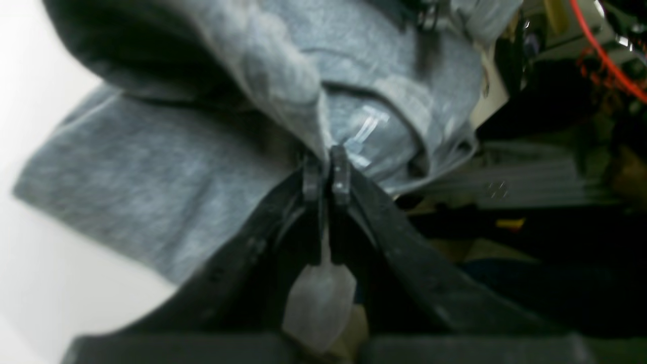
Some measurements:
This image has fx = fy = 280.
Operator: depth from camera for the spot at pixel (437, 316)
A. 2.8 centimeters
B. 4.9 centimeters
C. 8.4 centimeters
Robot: B
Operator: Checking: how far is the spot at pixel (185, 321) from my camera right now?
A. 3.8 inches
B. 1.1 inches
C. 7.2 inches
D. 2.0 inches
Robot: D
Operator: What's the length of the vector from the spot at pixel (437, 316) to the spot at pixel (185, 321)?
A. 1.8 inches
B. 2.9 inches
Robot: A
